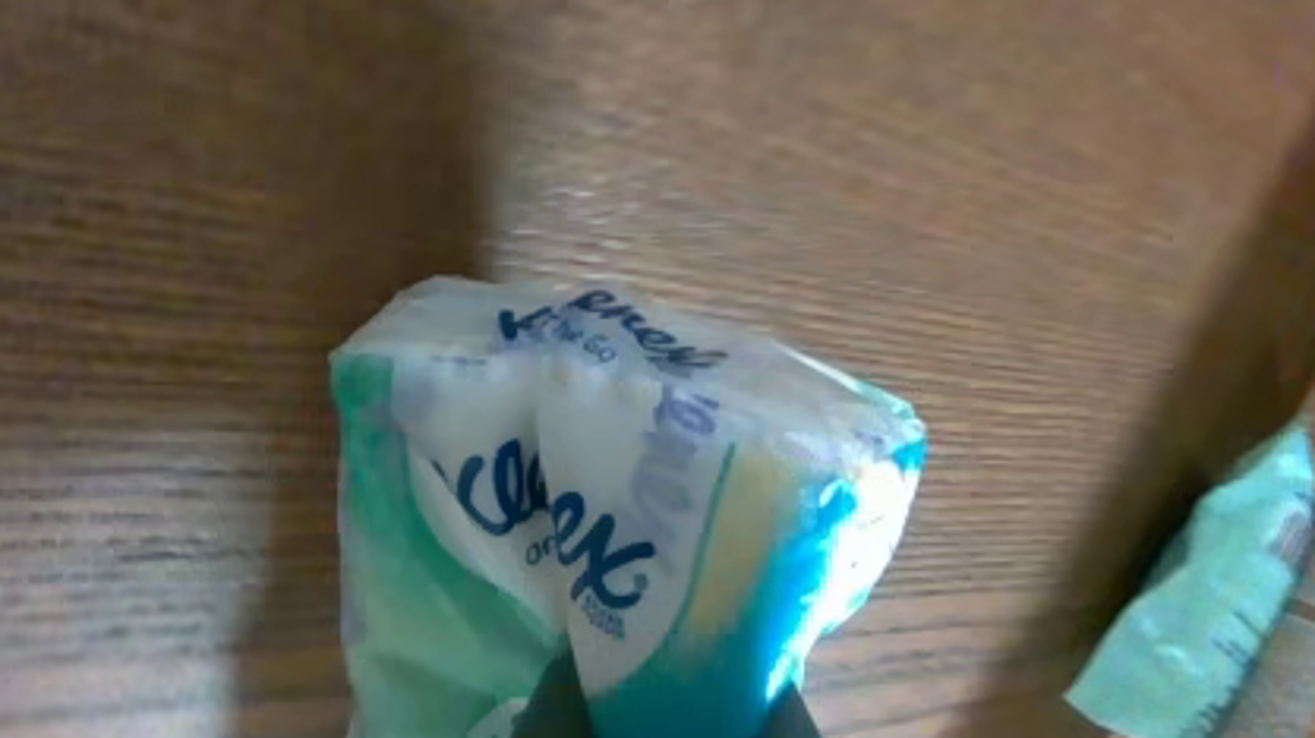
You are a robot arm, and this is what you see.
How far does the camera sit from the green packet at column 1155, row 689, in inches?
~9.3 in

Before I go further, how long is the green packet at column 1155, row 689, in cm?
~8.0 cm

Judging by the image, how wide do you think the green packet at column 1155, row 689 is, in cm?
~2.9 cm

